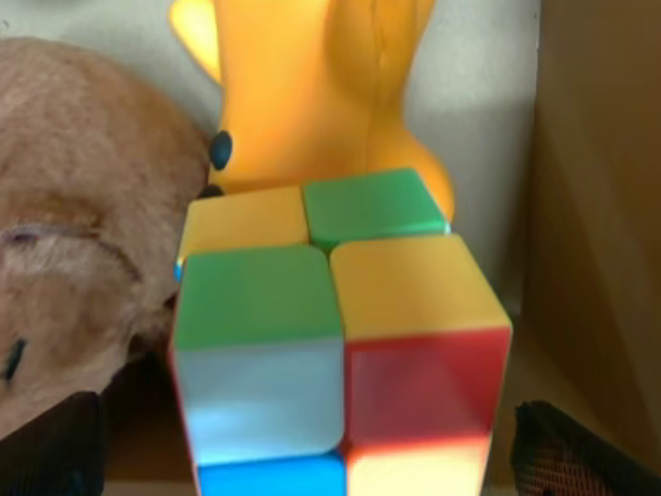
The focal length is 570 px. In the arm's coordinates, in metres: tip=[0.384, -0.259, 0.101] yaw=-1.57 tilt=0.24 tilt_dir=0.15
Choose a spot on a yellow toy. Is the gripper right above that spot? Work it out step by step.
Yellow toy: at (302, 35)
Going straight down, the gripper lands at: (309, 421)
Gap right in the image ≈ -0.004 m
Gap up in the image ≈ 0.067 m
Image right, in the arm's axes = (cos(yaw), sin(yaw)) = (cos(-1.57), sin(-1.57)) = (0.001, -1.000)
Image up, in the arm's axes = (-sin(yaw), cos(yaw)) = (1.000, 0.001)
Move = gap right * image right + gap up * image up = -0.004 * (0.001, -1.000) + 0.067 * (1.000, 0.001) = (0.067, 0.004) m
New position = tip + move = (0.384, -0.259) + (0.067, 0.004) = (0.451, -0.255) m
Distance to move = sqrt(0.067^2 + 0.004^2) = 0.067 m
Lined up (within 0.02 m)? 0.067 >= 0.02, so no
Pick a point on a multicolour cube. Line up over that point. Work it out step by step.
Multicolour cube: at (344, 332)
Going straight down, the gripper lands at: (309, 421)
Gap right in the image ≈ 0.005 m
Gap up in the image ≈ 0.021 m
Image right, in the arm's axes = (cos(yaw), sin(yaw)) = (cos(-1.57), sin(-1.57)) = (0.001, -1.000)
Image up, in the arm's axes = (-sin(yaw), cos(yaw)) = (1.000, 0.001)
Move = gap right * image right + gap up * image up = 0.005 * (0.001, -1.000) + 0.021 * (1.000, 0.001) = (0.021, -0.005) m
New position = tip + move = (0.384, -0.259) + (0.021, -0.005) = (0.405, -0.264) m
Distance to move = sqrt(0.021^2 + (-0.005)^2) = 0.022 m
Lined up before moving (within 0.02 m)? 0.022 >= 0.02, so no
